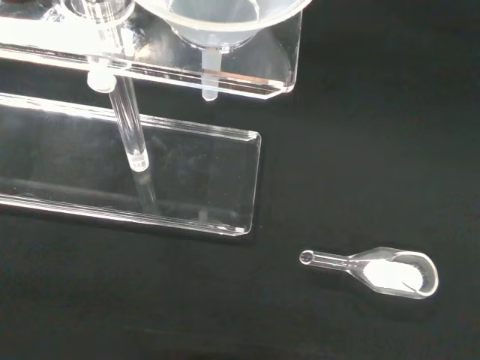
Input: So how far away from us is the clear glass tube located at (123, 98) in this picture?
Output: Around 0.28 m.
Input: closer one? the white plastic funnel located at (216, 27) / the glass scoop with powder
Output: The white plastic funnel.
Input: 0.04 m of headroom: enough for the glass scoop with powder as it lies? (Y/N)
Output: Y.
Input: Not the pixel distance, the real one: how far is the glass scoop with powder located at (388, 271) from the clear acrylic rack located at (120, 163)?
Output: Around 0.24 m.
